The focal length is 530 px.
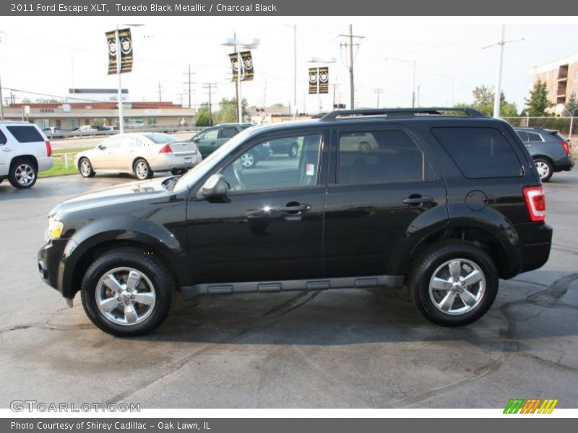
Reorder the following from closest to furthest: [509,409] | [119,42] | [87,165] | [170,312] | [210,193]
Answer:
[509,409], [210,193], [170,312], [87,165], [119,42]

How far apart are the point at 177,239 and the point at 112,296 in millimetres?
811

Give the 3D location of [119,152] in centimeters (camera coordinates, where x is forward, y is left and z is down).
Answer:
(1744, 561, -212)

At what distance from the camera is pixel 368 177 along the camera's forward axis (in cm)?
488

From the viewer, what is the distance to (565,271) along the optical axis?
670 cm

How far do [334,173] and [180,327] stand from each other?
6.86ft

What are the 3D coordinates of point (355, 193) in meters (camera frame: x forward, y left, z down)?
(4.79, -0.61, -0.21)

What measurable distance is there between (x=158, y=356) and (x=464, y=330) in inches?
110

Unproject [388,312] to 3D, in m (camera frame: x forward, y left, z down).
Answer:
(5.41, -1.02, 0.99)

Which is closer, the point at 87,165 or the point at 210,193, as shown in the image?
the point at 210,193

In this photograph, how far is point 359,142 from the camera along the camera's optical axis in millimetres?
4922

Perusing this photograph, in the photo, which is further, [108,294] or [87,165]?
[87,165]

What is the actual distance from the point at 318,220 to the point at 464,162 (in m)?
1.51

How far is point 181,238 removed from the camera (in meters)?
4.68

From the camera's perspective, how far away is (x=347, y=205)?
4.76 meters

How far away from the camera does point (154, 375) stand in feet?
13.4

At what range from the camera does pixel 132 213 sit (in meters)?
4.66

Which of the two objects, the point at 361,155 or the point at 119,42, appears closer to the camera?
the point at 361,155

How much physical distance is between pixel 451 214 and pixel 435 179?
0.36 meters

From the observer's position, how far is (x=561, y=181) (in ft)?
55.5

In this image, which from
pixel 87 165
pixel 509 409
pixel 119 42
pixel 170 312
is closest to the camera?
pixel 509 409

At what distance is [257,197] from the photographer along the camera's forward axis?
15.5ft

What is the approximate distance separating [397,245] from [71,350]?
3.03m
